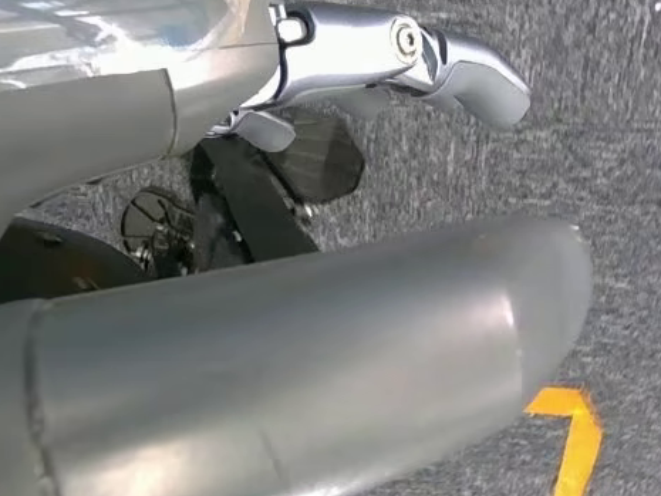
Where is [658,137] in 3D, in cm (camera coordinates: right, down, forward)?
(31.2, -10.5, 55.9)

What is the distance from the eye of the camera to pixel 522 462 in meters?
0.750

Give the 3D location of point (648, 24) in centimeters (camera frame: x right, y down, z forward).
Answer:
(28.1, -19.7, 52.0)

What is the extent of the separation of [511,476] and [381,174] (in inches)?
17.18

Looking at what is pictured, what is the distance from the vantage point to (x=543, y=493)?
77.3 centimetres

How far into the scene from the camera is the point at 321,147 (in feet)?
2.027

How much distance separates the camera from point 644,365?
2.193 feet

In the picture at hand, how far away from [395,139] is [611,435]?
45.3cm

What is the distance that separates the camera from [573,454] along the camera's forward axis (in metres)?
0.739

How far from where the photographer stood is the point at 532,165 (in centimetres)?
58.7

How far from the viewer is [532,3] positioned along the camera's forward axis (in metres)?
0.529

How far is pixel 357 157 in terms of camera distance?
2.035 ft

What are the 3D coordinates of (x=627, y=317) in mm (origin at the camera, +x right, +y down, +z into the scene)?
(326, 76, 644)

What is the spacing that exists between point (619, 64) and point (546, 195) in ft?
0.448

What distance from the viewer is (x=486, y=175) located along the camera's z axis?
23.59 inches

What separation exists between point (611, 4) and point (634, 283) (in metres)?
0.283
